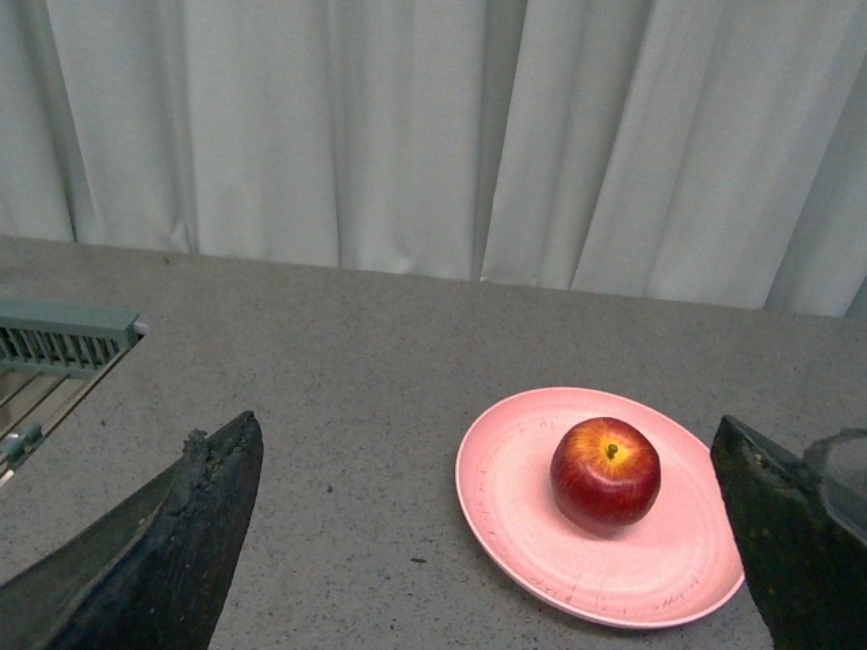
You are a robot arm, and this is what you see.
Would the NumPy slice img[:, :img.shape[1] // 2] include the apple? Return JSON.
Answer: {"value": "no"}
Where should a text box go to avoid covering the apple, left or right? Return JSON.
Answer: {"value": "left"}
